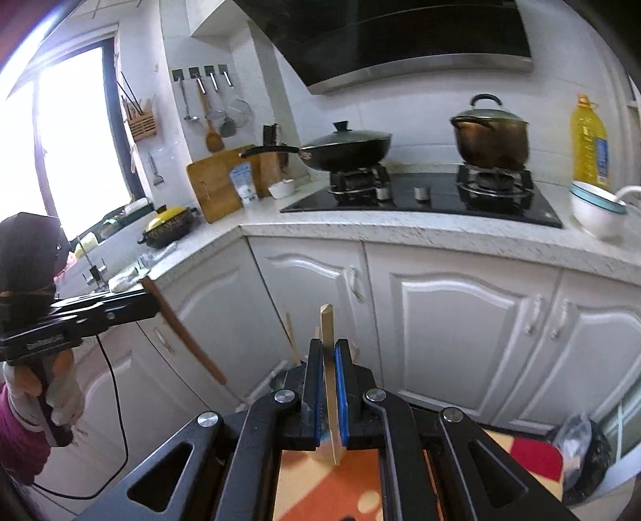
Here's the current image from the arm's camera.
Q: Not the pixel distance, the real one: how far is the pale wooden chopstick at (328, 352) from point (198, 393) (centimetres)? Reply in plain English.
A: approx 85.6 centimeters
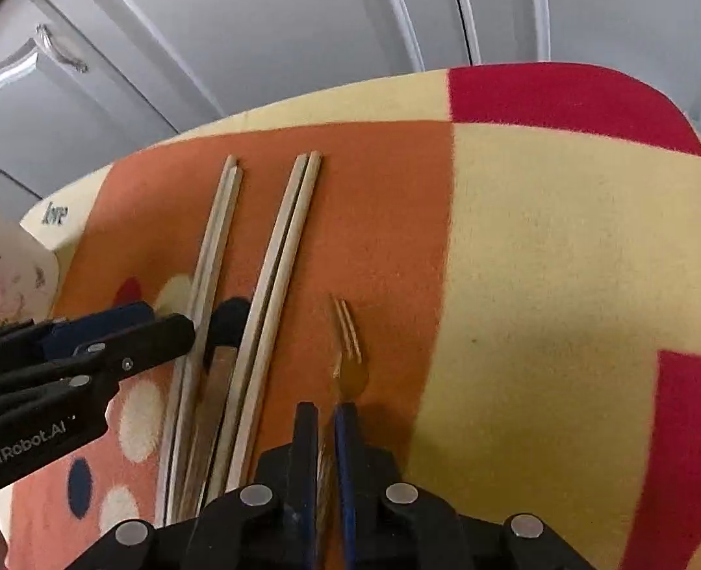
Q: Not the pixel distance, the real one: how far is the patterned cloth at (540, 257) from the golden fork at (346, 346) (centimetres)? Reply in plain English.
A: approx 8.0 centimeters
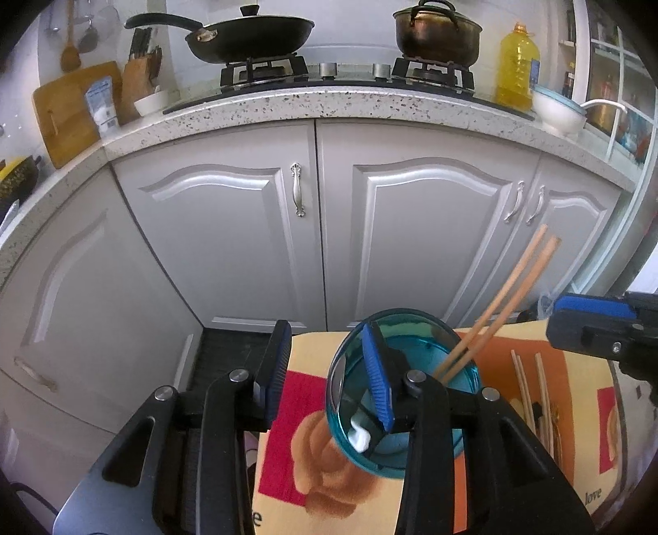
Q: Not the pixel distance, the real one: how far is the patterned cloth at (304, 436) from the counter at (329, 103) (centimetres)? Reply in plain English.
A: approx 42.7 centimeters
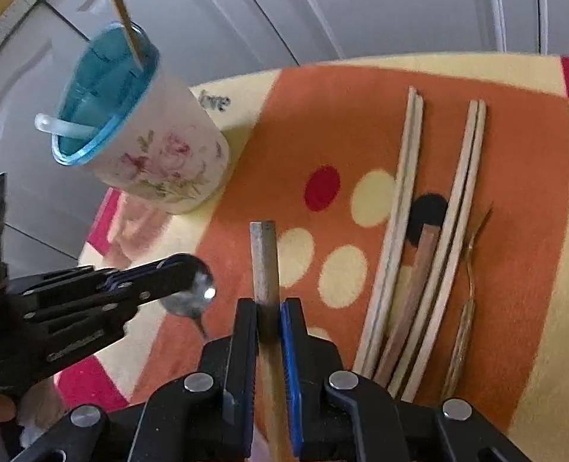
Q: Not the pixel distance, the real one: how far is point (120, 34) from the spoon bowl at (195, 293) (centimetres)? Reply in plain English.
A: approx 22.6 centimeters
